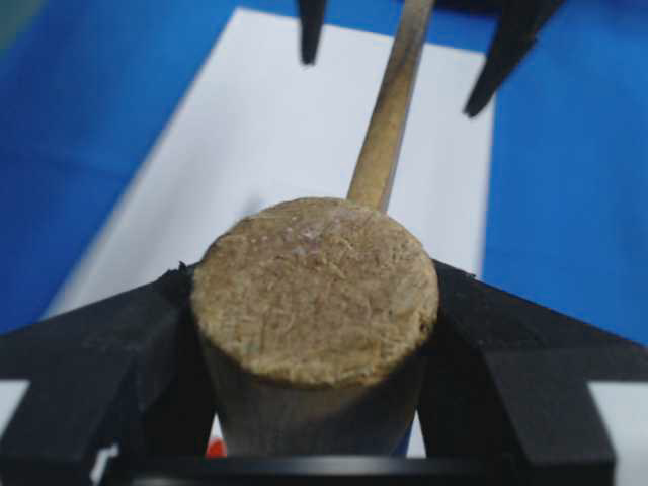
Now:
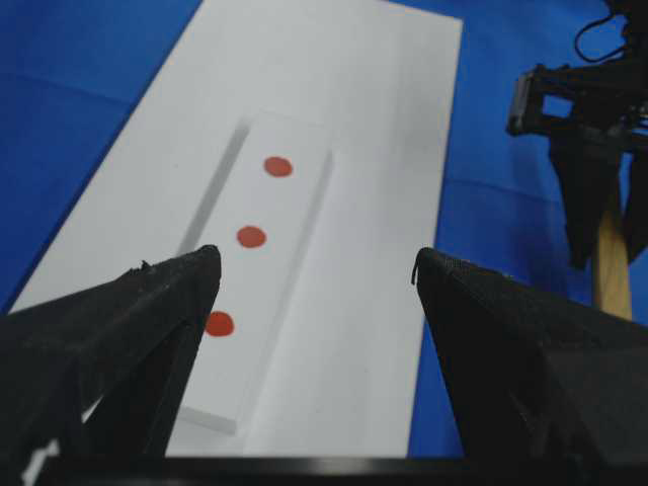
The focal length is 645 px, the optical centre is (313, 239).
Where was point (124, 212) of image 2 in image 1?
hidden
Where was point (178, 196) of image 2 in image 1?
hidden
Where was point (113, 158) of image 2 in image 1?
[107, 238]
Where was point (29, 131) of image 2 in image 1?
[15, 208]
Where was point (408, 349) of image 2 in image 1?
hidden
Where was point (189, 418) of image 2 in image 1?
out of view
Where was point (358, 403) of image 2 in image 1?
out of view
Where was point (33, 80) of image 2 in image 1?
[22, 148]
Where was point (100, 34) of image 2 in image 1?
[96, 93]
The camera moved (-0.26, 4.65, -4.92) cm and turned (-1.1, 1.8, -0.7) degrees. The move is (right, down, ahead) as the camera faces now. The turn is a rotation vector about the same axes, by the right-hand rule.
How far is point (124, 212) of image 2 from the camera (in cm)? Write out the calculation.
Same point in image 1: hidden, so can't triangulate
Depth ≈ 42.1 cm
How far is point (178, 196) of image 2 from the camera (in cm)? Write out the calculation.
Same point in image 1: hidden, so can't triangulate
Depth ≈ 43.5 cm
